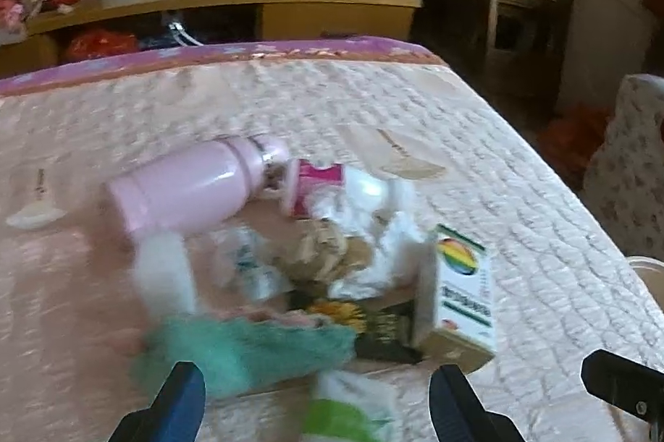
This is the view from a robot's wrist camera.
A grasp on the pink bottle @ (195, 186) requires a jaw opening of about 0.065 m.
Along the camera's viewing axis, the rainbow circle @ (460, 258) is 0.315 m out.
Relative to the camera, the pink bottle @ (195, 186) sits at a depth of 0.323 m.
